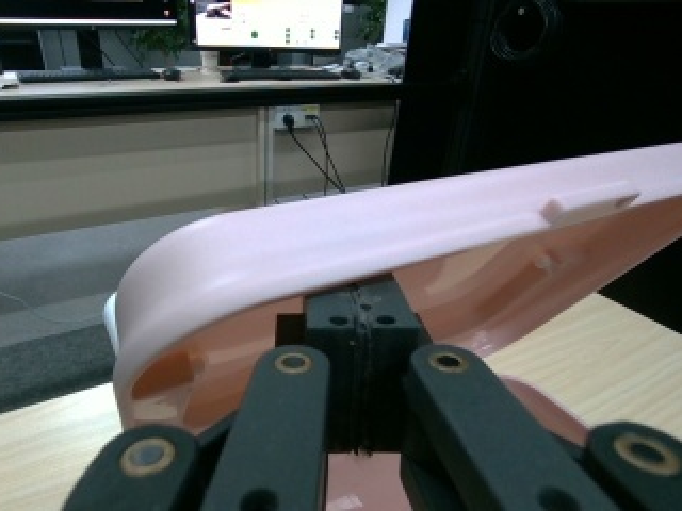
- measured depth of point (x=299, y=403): 62 mm.
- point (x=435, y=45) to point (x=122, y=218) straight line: 1074 mm.
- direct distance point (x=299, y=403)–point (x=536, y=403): 247 mm.
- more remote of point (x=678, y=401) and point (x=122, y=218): Point (x=122, y=218).
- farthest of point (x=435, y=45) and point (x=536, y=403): Point (x=435, y=45).
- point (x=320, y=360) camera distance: 72 mm.
